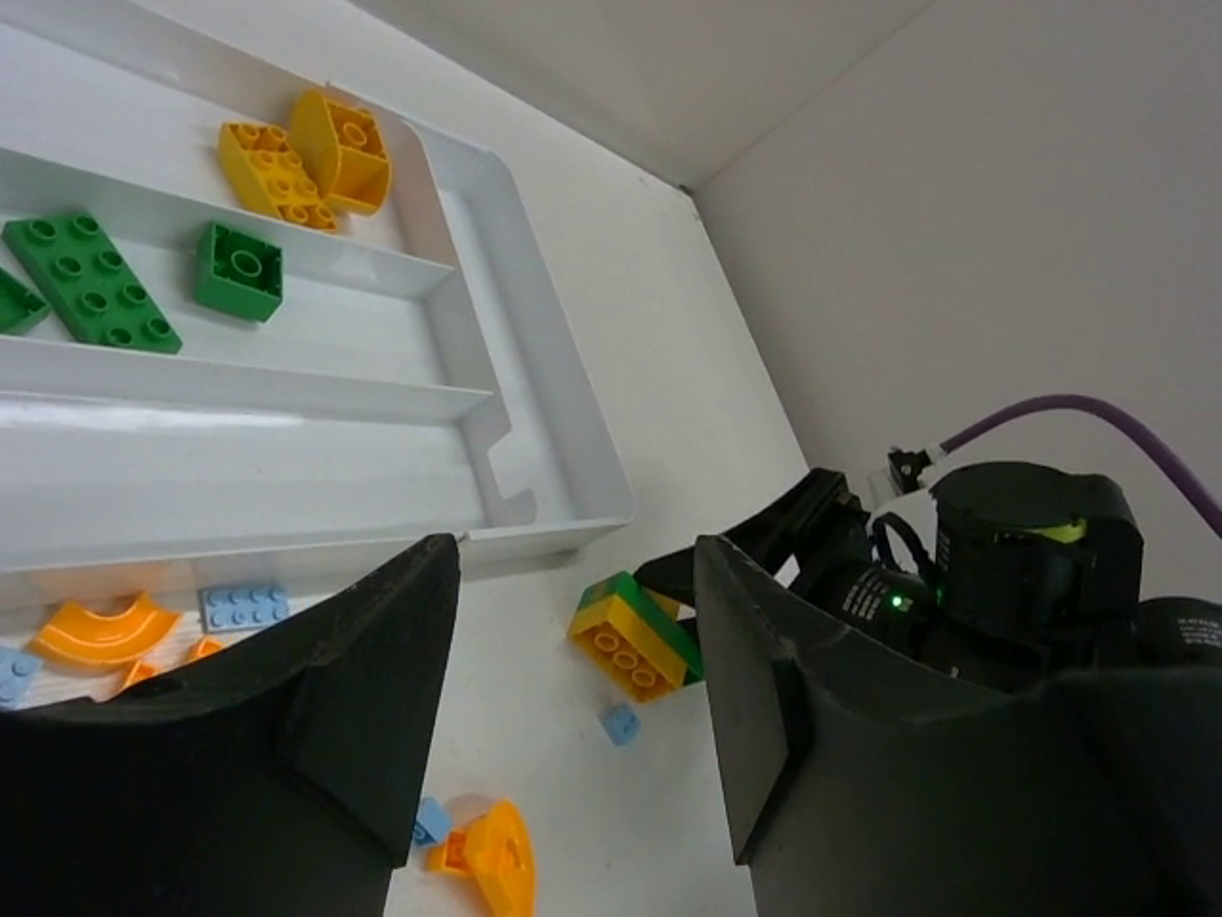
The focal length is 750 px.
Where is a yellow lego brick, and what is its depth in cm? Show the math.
Pixel: (270, 180)
Endpoints: (238, 122), (296, 223)
Size in the image = √((296 - 238)² + (223 - 122)²) = 116 px
True size ≈ 5.7 cm
Depth = focal length · true size / size in the image = 750 · 5.7 / 116 = 36.9 cm
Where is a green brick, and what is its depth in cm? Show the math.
Pixel: (65, 253)
Endpoints: (58, 312), (124, 264)
Size in the image = √((124 - 58)² + (312 - 264)²) = 82 px
True size ≈ 3.1 cm
Depth = focal length · true size / size in the image = 750 · 3.1 / 82 = 28.4 cm
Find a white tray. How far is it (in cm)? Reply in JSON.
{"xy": [409, 400], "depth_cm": 37.0}
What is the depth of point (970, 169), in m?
0.72
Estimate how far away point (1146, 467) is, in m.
0.63
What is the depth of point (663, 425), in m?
0.59
